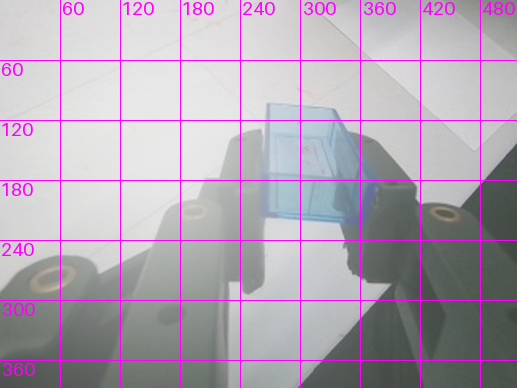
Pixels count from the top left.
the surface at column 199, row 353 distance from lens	4.8 centimetres
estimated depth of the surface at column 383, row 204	8.3 centimetres
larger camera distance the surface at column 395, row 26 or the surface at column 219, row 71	the surface at column 395, row 26
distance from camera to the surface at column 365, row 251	8.9 centimetres
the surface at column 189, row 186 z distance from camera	19.2 centimetres
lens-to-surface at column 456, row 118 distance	23.4 centimetres
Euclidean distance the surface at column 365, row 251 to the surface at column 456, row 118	19.3 centimetres
